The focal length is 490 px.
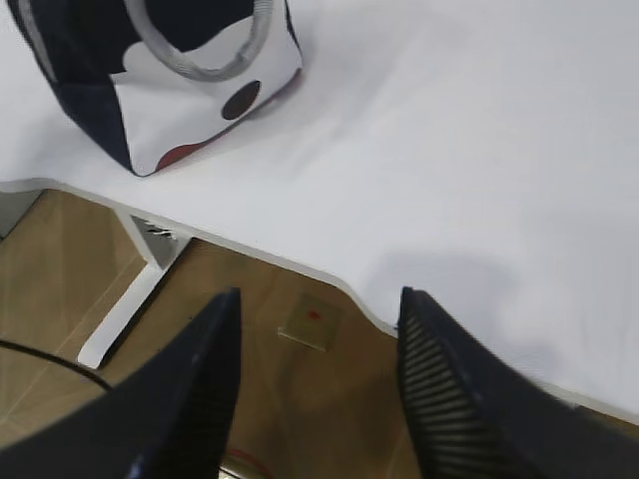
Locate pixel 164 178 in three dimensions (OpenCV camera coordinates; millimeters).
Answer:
(-155, -43, 484)

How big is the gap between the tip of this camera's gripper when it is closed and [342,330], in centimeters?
120.6

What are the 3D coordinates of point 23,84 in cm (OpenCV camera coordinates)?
(-35.3, -16.2, 58.4)

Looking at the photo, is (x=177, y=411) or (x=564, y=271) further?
(x=564, y=271)

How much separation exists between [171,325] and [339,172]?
1.026 m

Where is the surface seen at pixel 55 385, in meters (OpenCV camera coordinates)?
(-0.678, 0.419, 1.258)

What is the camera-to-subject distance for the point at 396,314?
1.241ft

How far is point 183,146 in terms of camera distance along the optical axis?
1.588 ft

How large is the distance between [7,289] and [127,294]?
1.254ft

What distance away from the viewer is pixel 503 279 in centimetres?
39.1

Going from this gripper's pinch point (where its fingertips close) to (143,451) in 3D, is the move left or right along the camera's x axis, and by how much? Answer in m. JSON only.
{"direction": "left", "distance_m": 0.021}

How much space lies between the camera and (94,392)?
1.244 meters

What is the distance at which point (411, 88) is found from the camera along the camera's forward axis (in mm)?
542

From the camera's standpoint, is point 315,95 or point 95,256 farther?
point 95,256

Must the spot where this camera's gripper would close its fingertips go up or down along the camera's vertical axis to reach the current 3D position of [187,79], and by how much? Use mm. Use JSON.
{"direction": "up", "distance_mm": 151}

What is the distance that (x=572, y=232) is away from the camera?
41.4cm

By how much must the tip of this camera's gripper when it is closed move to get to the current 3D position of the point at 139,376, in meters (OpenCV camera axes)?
(-0.029, 0.000, -0.040)

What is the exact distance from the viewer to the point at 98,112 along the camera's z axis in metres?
0.445

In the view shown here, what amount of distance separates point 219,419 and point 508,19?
2.080 ft

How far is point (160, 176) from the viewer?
1.594 ft

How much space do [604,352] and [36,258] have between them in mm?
1581

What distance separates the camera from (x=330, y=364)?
48.83 inches

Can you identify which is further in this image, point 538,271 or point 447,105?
point 447,105

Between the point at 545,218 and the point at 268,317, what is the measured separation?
1010 mm

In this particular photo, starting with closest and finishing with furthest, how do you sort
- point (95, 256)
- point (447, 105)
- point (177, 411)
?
point (177, 411) → point (447, 105) → point (95, 256)

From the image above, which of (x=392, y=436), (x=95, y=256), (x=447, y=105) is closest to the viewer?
(x=447, y=105)

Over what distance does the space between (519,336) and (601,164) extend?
202mm
